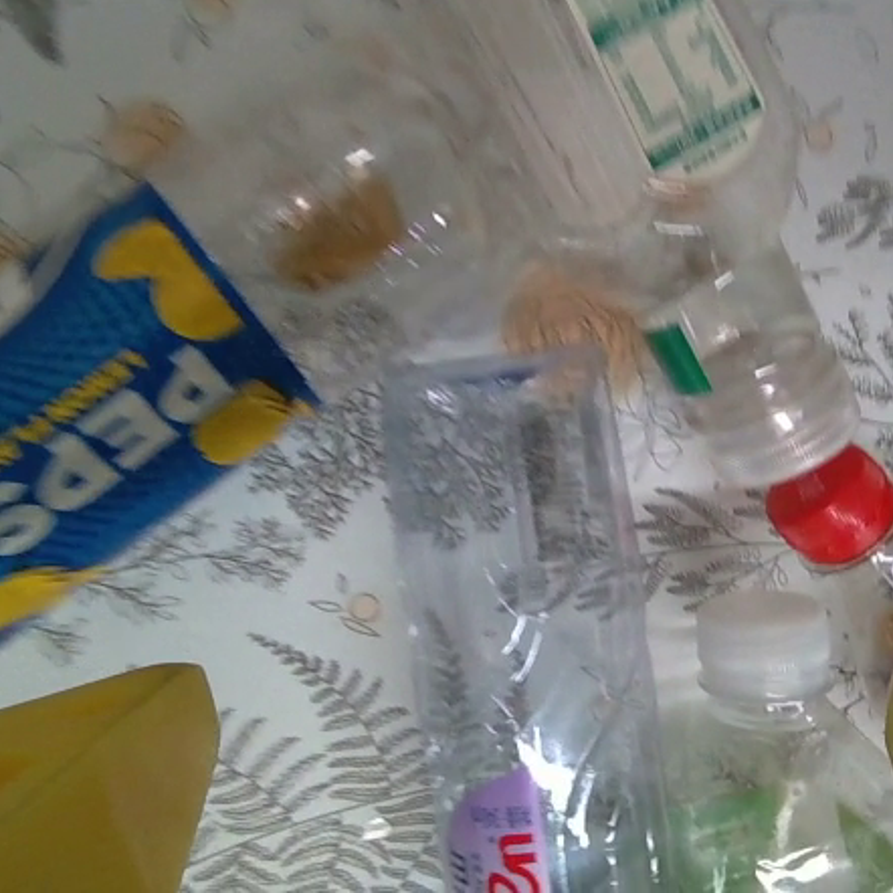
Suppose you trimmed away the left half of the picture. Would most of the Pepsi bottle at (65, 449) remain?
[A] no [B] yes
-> A
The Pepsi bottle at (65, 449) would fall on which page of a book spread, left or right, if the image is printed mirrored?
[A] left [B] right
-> B
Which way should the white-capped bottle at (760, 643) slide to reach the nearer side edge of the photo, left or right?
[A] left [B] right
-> B
